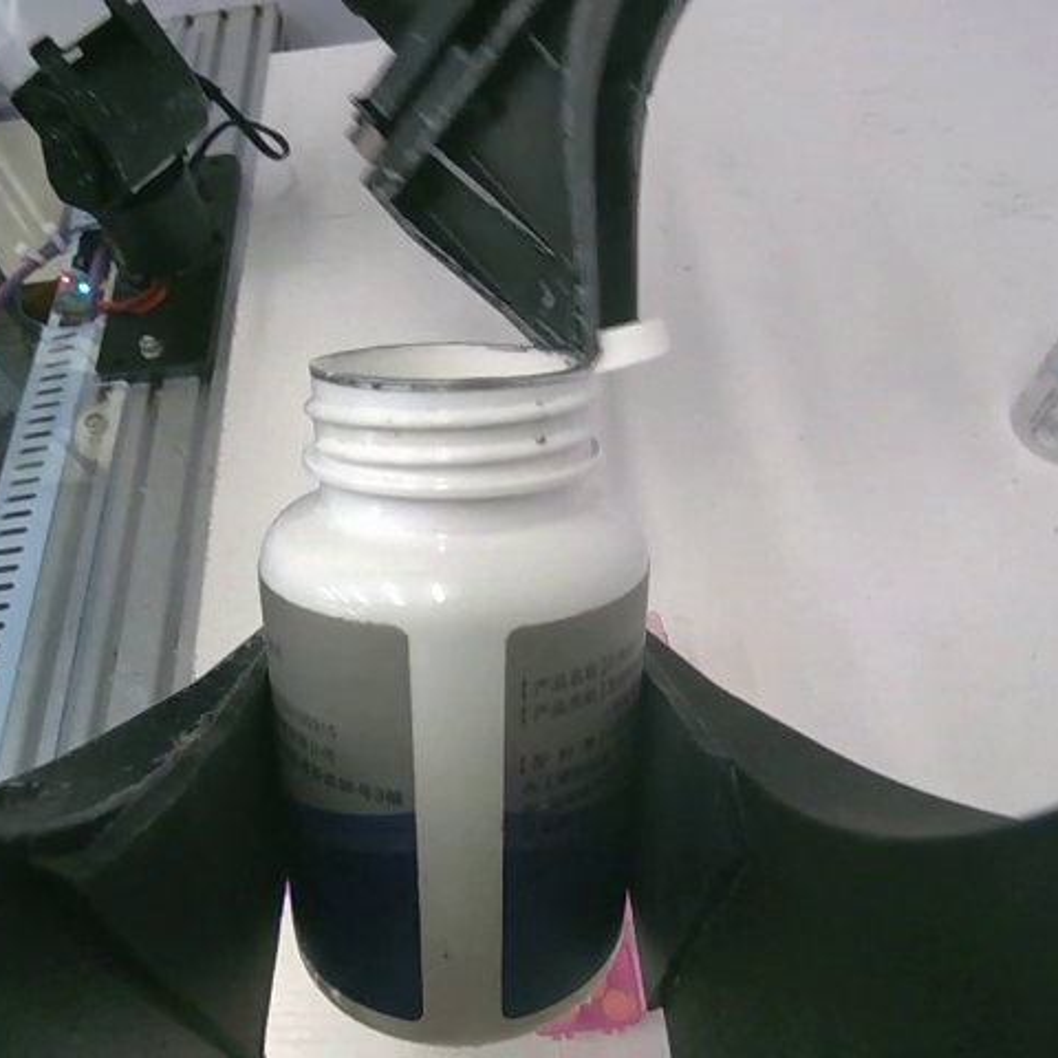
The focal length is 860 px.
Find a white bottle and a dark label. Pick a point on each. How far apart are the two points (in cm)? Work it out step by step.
White bottle: pixel (457, 578), depth ≈ 9.1 cm
Dark label: pixel (340, 673), depth ≈ 9.5 cm
Gap in the image plane ≈ 1.7 cm
Depth gap = 9.5 − 9.1 = 0.4 cm
Total distance = √(gap in the image plane² + depth gap²) = √(1.7² + 0.4²) = 1.7 cm
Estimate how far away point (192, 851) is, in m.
0.08
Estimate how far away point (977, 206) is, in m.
0.50
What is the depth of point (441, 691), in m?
0.09
